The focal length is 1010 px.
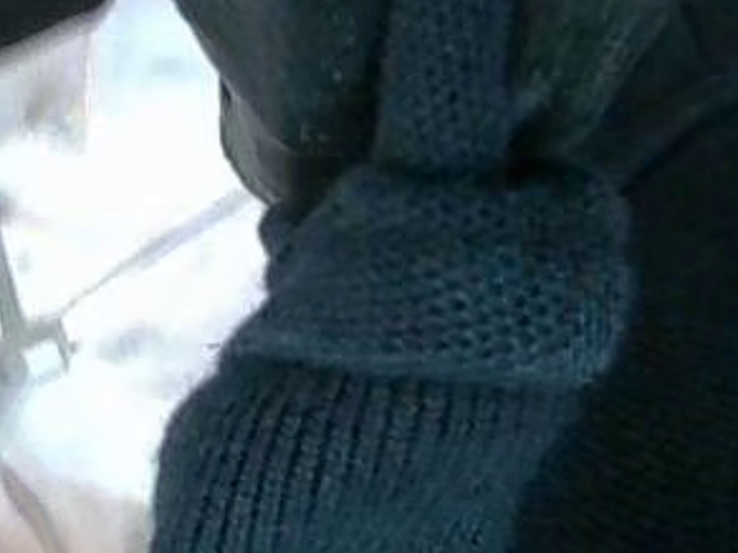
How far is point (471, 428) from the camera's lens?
2.53 inches

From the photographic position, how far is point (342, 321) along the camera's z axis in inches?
2.45

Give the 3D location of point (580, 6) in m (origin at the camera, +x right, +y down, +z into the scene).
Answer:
(0.012, -0.016, 0.061)

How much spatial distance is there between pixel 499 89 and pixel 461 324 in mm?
14

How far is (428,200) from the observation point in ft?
0.200

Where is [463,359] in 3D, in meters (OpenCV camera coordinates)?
(0.006, 0.005, 0.061)

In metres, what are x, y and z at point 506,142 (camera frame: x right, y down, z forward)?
(0.008, -0.008, 0.063)

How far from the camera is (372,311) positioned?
6.1cm

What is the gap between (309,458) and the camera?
2.47 inches

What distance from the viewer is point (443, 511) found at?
67 millimetres

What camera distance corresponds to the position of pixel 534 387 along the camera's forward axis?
0.207 feet

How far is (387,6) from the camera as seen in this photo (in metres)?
0.060

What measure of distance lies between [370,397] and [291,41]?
22mm

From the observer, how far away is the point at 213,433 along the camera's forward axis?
0.067m
